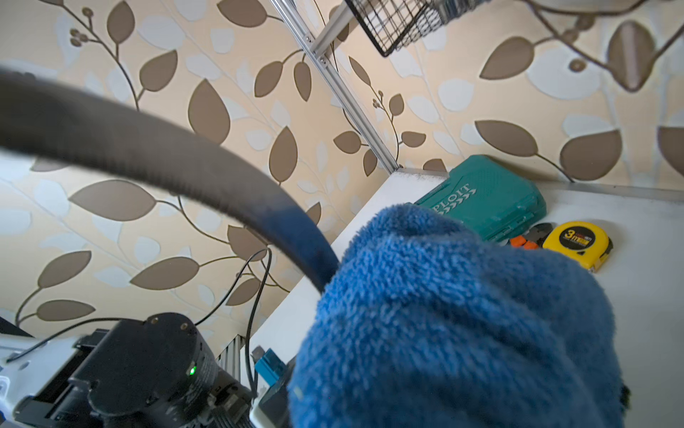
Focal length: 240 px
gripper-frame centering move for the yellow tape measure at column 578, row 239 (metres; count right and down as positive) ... (+0.29, +0.08)
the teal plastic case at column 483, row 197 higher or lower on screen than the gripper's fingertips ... higher
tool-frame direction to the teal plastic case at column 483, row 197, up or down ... down
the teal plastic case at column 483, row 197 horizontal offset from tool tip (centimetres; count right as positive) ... +23
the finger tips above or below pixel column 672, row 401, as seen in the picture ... above
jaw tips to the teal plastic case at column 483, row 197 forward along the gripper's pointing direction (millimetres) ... 318
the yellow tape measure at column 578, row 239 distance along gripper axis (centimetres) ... 20
